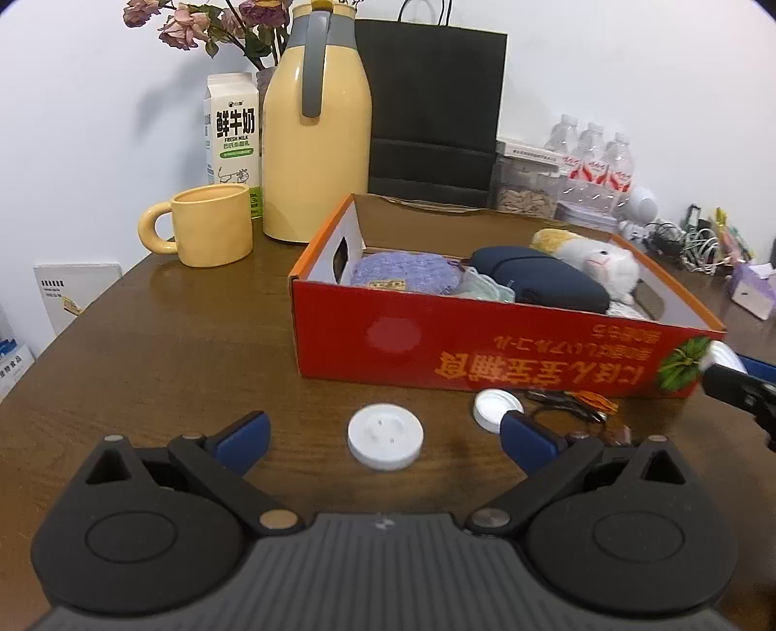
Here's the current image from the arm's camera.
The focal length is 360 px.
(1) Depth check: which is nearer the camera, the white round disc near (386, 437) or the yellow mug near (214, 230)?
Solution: The white round disc is nearer.
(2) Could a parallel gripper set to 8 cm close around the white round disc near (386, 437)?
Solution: Yes.
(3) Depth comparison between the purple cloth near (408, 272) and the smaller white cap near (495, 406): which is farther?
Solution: The purple cloth.
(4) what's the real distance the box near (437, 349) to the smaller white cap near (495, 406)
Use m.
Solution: I get 0.05 m.
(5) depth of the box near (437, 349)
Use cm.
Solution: Around 21 cm.
